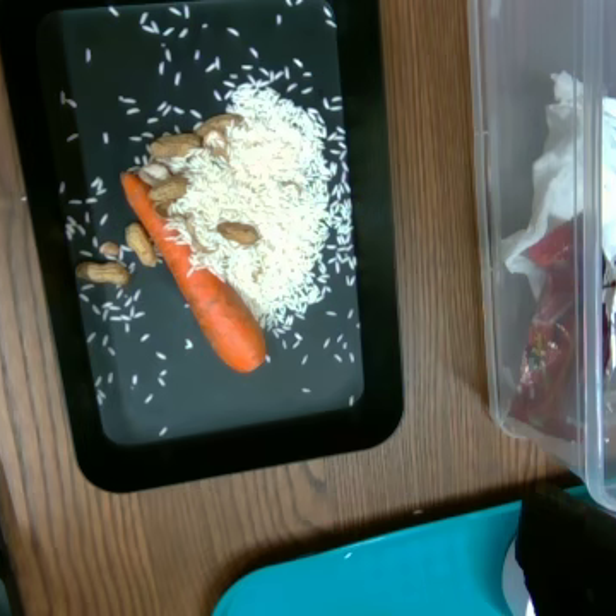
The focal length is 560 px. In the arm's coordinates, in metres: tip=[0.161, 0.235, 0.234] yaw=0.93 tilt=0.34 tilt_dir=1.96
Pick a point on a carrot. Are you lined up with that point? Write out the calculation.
Carrot: at (230, 327)
Spot straight below the gripper: (182, 301)
Offset right in the picture ≈ 0.025 m
Offset up in the picture ≈ -0.012 m
Picture right, in the arm's axes = (cos(yaw), sin(yaw)) = (cos(0.93), sin(0.93)) = (0.598, 0.802)
Picture up, in the arm's axes = (-sin(yaw), cos(yaw)) = (-0.802, 0.598)
Move = offset right × picture right + offset up × picture up = 0.025 × (0.598, 0.802) + (-0.012) × (-0.802, 0.598) = (0.025, 0.013) m
Target = tip + move = (0.161, 0.235) + (0.025, 0.013) = (0.186, 0.248) m
Distance to move = √(0.025² + 0.013²) = 0.028 m
Lined up (within 0.02 m)? 0.028 ≥ 0.02, so no
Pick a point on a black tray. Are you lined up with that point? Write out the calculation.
Black tray: at (226, 421)
Spot straight below the gripper: (182, 301)
Offset right in the picture ≈ 0.027 m
Offset up in the picture ≈ -0.077 m
Picture right, in the arm's axes = (cos(yaw), sin(yaw)) = (cos(0.93), sin(0.93)) = (0.598, 0.802)
Picture up, in the arm's axes = (-sin(yaw), cos(yaw)) = (-0.802, 0.598)
Move = offset right × picture right + offset up × picture up = 0.027 × (0.598, 0.802) + (-0.077) × (-0.802, 0.598) = (0.078, -0.024) m
Target = tip + move = (0.161, 0.235) + (0.078, -0.024) = (0.239, 0.211) m
Distance to move = √(0.078² + (-0.024)²) = 0.082 m
Lined up (within 0.02 m)? 0.082 ≥ 0.02, so no
